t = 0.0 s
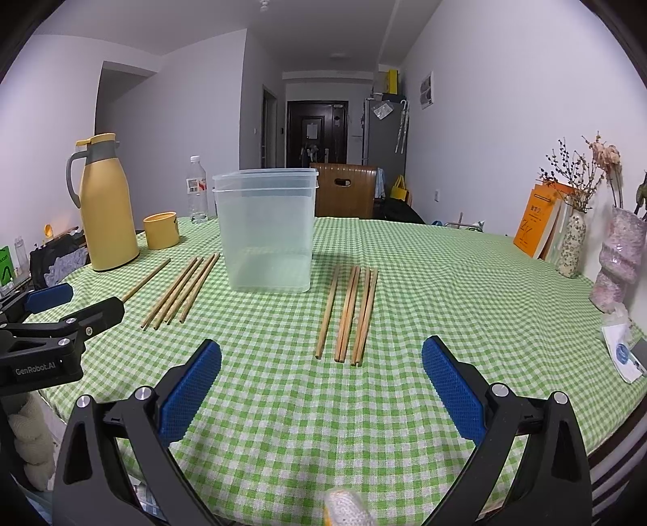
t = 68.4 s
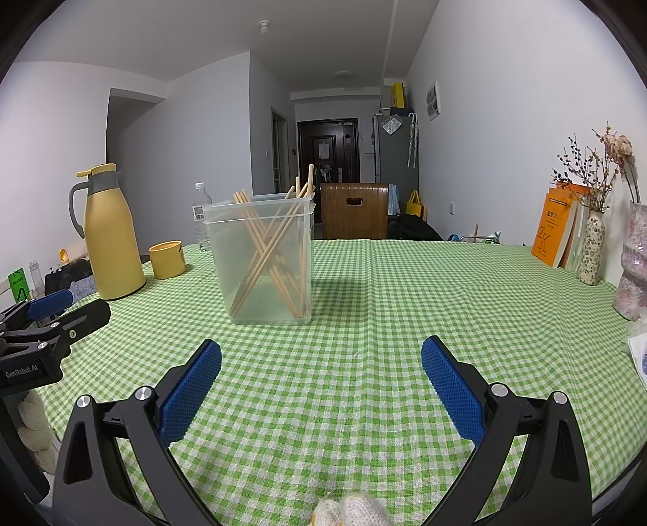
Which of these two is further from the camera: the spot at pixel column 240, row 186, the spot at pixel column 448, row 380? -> the spot at pixel column 240, row 186
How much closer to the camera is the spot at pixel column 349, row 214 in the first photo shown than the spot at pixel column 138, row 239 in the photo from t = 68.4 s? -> 183 centimeters
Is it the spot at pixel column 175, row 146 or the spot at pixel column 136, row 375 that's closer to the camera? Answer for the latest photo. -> the spot at pixel column 136, row 375
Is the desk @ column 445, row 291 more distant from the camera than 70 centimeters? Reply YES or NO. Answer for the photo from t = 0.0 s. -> NO
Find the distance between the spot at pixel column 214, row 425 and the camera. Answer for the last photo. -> 19 centimeters
